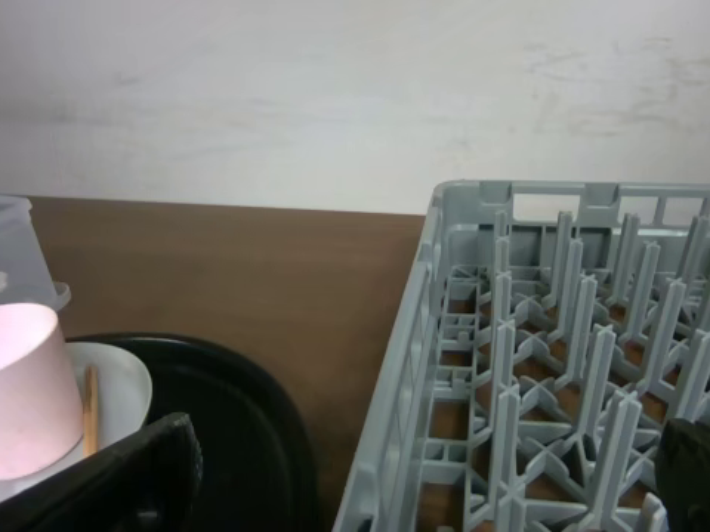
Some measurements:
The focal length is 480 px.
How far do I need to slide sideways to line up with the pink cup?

Left by 0.218 m

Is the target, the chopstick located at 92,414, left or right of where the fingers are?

Left

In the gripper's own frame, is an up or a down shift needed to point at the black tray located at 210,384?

Down

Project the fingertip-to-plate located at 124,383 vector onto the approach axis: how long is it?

About 0.205 m

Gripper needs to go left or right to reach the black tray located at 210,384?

Left

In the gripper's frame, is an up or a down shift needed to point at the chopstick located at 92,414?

Down

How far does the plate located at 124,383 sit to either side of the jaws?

Left by 0.219 m

